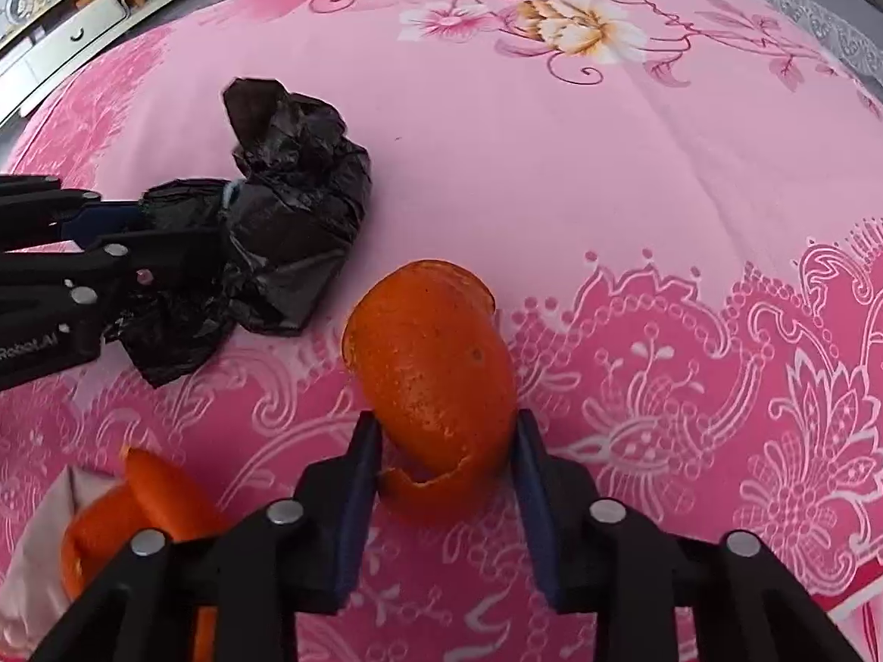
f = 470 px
**What's the grasp width for the large orange peel?**
The large orange peel: about 37 millimeters.

**Estimate the distance that separates the bag @ [295, 207] and the pink flowered bedspread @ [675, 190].**
Approximately 140 millimeters.

**Along whichever side is longest, how long is the large orange peel?**
About 65 millimeters, I think.

